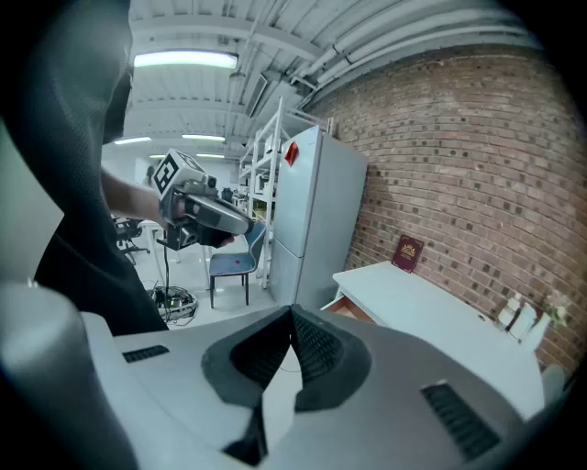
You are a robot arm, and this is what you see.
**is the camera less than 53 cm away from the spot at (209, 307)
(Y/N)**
N

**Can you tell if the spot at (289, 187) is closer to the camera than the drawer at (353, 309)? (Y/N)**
N

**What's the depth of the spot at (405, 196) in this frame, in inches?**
Approx. 30.7 in

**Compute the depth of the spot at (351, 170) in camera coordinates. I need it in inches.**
Approx. 35.6 in

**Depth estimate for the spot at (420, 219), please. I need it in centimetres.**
Approx. 70.4 cm

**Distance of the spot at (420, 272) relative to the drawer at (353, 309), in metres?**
Approx. 0.531 m

